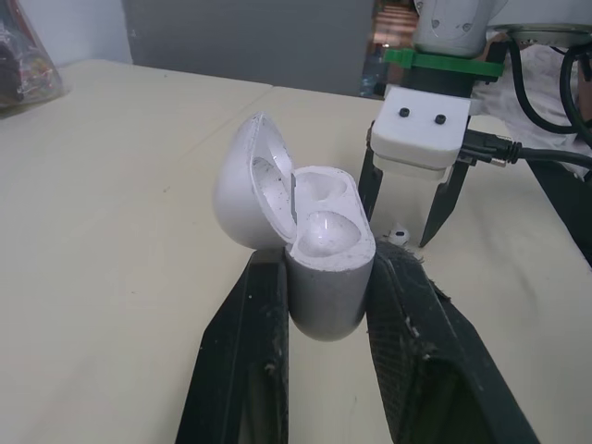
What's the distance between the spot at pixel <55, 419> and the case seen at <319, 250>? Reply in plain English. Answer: They're about 6 inches apart.
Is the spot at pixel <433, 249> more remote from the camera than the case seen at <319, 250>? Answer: yes
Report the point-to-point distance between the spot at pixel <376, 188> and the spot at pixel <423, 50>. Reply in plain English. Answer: That's roughly 3 inches.
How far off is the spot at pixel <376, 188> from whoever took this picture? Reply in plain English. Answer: The depth is 10 inches.
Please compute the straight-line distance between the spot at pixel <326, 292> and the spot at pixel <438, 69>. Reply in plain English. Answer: About 7 inches apart.
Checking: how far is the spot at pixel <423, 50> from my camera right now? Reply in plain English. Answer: I'd say 9 inches.
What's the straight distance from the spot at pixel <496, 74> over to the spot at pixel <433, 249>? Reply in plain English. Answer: Looks like 5 inches.
